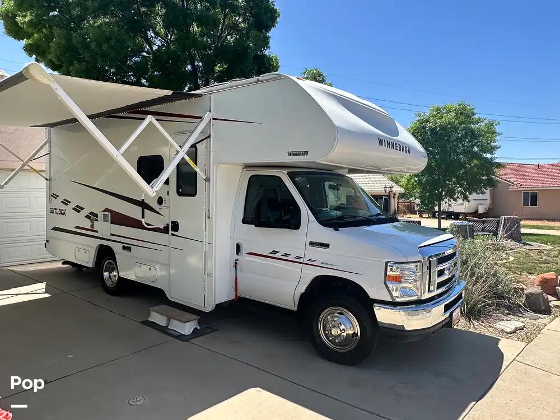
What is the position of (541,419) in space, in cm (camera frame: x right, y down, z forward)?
(233, 186, 375)

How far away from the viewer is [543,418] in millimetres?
3770

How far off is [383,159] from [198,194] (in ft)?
7.92

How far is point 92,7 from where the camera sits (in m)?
9.84

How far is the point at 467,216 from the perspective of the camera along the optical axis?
33.2 metres

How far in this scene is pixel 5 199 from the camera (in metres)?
9.46

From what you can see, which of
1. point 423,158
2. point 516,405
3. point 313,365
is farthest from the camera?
point 423,158

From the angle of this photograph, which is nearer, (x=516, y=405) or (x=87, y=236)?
(x=516, y=405)

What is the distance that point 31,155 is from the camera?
7969mm

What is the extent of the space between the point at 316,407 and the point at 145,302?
4.03 m

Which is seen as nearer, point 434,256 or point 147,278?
point 434,256

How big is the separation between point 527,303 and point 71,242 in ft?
26.5

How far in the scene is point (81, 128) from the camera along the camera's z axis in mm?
7477

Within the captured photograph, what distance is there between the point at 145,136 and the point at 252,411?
4284 mm

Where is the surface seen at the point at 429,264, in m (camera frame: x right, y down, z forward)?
(1.56, 0.56, 4.39)

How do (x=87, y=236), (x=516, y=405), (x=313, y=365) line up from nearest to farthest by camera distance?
1. (x=516, y=405)
2. (x=313, y=365)
3. (x=87, y=236)

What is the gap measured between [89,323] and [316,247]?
3.50 metres

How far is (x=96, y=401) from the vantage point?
12.6 ft

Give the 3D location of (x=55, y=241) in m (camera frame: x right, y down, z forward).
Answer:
(-4.37, 0.62, 8.21)

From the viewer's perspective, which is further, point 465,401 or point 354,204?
point 354,204

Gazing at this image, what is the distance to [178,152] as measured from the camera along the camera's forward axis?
207 inches

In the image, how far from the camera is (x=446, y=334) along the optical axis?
5.79 meters

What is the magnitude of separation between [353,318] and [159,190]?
11.0ft
